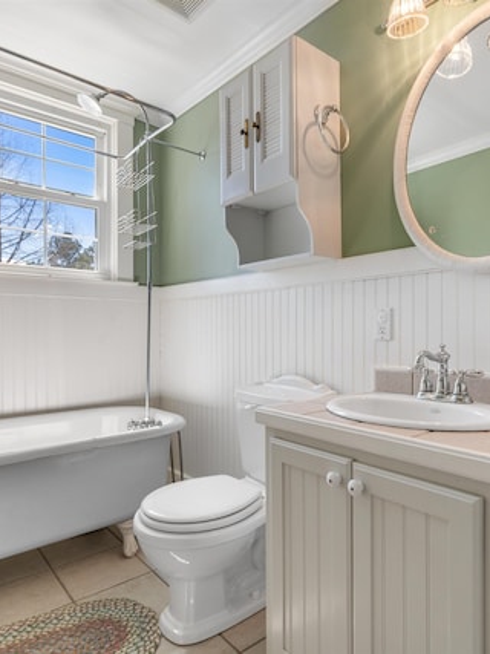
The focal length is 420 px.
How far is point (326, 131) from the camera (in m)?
1.714
